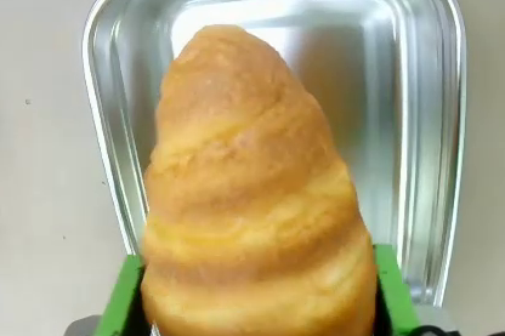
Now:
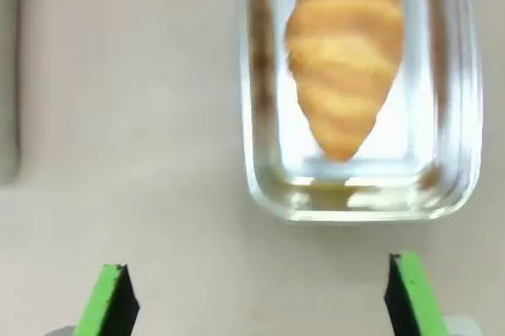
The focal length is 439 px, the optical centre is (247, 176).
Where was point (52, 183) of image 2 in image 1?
[1, 274]
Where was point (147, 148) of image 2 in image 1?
[75, 253]
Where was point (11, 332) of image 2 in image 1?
out of view
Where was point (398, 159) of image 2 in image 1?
hidden
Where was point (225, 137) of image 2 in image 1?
hidden
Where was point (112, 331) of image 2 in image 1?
on the gripper
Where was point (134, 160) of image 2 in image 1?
[66, 262]
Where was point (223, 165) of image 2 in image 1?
hidden
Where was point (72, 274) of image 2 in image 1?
out of view
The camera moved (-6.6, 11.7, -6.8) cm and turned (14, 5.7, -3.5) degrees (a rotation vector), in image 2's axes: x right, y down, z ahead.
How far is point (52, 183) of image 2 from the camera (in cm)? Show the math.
Match in image 1: (1, 274)
Lens distortion: too large to triangulate
Depth ≈ 30.5 cm
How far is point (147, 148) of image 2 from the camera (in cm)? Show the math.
Match in image 1: (75, 253)
Lens distortion: too large to triangulate
Depth ≈ 29.2 cm
